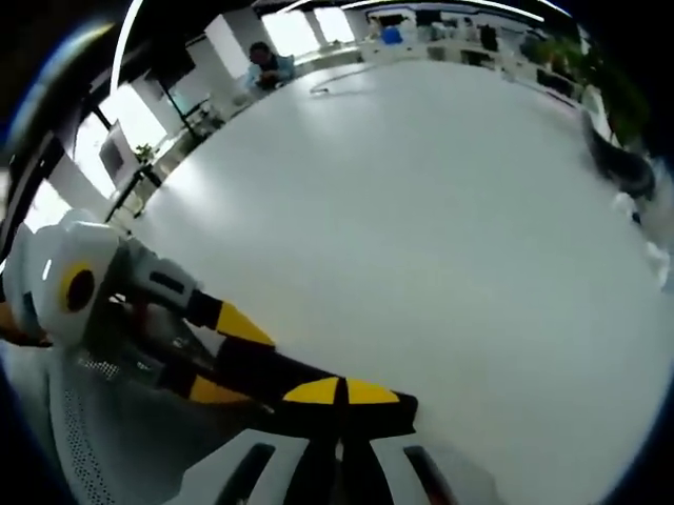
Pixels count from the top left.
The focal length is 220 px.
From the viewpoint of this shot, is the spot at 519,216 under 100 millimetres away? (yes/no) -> no
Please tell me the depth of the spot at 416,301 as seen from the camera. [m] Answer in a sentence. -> Along the camera's viewing axis, the spot at 416,301 is 0.145 metres out.
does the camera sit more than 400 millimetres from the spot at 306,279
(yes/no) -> no
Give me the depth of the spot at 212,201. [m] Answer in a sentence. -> From the lens, the spot at 212,201 is about 0.308 metres away.
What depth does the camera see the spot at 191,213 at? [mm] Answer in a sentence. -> Relative to the camera, the spot at 191,213 sits at a depth of 320 millimetres.
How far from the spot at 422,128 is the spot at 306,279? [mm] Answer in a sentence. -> A string stretched from the spot at 306,279 to the spot at 422,128 would measure 262 millimetres.
